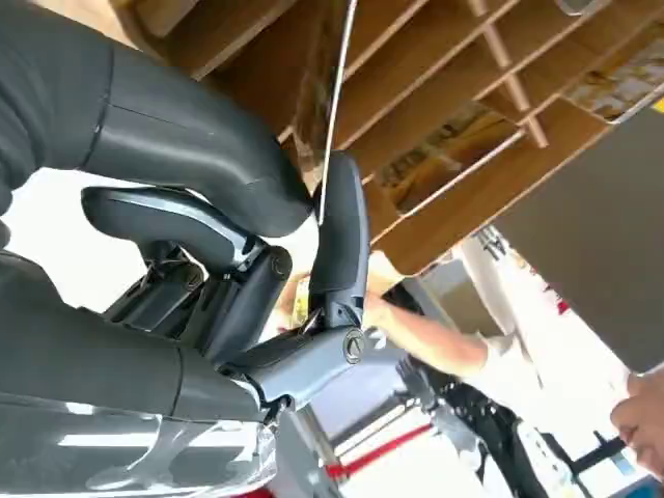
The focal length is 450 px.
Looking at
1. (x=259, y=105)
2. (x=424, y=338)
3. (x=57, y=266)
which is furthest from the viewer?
(x=424, y=338)

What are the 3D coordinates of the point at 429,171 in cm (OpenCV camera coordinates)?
(3.9, -3.1, 18.3)

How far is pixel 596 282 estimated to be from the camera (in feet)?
0.985

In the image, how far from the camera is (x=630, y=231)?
0.304 metres

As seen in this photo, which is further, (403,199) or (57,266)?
(57,266)

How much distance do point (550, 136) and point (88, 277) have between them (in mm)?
291

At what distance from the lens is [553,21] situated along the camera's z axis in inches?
7.28

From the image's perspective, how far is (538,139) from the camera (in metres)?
0.218

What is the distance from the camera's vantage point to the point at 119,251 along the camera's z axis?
0.963 feet

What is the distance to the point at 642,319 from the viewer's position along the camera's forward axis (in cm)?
27.6

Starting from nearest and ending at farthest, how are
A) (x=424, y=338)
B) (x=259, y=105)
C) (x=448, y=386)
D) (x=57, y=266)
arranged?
(x=259, y=105), (x=57, y=266), (x=424, y=338), (x=448, y=386)

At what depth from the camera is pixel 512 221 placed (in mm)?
353

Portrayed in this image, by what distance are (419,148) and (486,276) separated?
0.751 metres

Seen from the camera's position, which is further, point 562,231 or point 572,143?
point 562,231

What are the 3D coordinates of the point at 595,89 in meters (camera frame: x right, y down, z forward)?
(0.112, -0.068, 0.193)

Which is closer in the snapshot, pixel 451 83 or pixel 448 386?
pixel 451 83

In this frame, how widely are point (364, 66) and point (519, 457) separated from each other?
6.393ft

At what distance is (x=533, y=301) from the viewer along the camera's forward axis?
823 mm

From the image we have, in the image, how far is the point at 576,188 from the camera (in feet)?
1.112

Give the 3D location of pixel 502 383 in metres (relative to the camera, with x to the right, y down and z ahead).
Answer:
(0.305, 0.241, 0.807)

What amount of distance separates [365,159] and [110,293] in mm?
229

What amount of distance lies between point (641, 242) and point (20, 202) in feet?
1.209

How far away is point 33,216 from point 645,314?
0.356 meters
